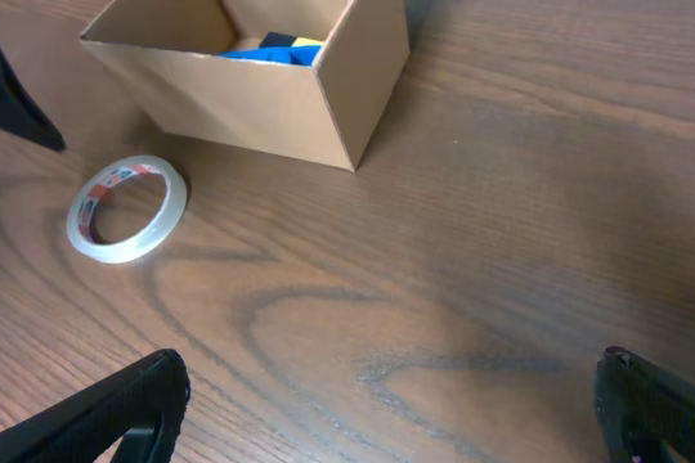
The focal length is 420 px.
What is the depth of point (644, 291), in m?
0.245
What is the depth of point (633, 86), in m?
0.316
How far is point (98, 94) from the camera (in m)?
0.417
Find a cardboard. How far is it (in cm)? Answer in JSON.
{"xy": [295, 111], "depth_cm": 27.6}
